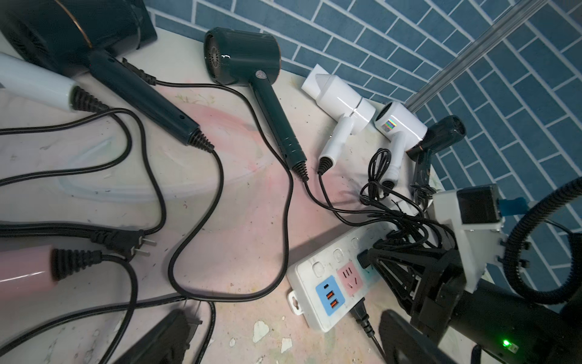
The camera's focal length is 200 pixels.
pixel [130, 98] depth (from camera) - 9.3 inches
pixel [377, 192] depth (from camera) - 14.4 inches
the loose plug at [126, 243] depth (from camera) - 7.5 inches
